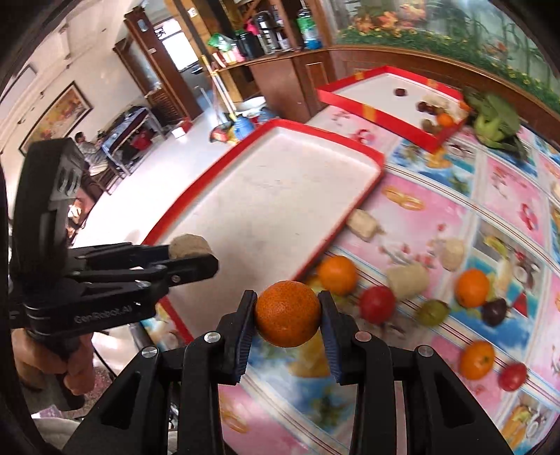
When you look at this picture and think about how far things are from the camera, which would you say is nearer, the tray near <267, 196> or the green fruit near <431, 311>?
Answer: green fruit
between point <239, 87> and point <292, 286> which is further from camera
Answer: point <239, 87>
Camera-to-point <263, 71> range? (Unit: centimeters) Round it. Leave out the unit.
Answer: 116
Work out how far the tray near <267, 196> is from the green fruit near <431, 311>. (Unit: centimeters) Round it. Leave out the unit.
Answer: 22
